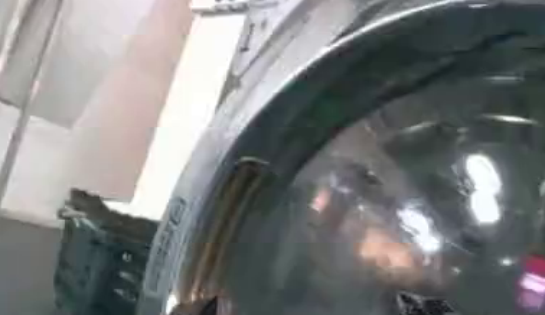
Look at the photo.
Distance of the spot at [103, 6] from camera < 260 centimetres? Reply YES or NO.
YES

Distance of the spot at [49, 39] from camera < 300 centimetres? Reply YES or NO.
YES

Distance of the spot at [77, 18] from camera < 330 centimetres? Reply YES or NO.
YES

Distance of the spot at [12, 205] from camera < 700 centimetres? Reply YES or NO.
YES

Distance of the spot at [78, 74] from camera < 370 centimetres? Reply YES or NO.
YES

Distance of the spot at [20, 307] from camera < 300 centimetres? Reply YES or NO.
YES

